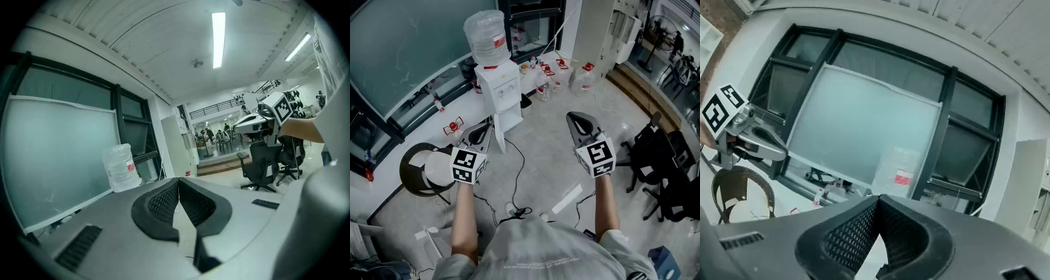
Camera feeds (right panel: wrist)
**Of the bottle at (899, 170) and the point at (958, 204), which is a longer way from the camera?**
the point at (958, 204)

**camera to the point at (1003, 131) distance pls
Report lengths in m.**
1.258 m

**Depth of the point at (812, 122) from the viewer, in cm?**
147.2 cm

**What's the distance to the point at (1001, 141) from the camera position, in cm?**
125.4 cm

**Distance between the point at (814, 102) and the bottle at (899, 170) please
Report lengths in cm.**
127.3 cm

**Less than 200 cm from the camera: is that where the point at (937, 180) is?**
yes

